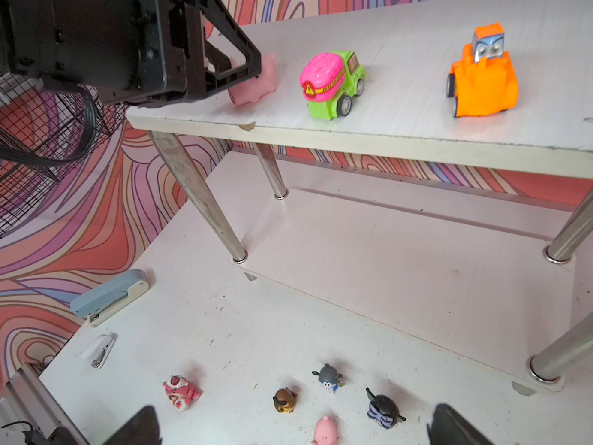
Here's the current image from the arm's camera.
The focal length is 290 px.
### How far apart sideways are the gripper tips and the brown figurine at 284,400, and in what direction?
Left: 15 millimetres

### If the gripper moves 100 millimetres in the direction it points, is it still short of the brown figurine at 284,400, or not?
a: No b: Yes
b: Yes

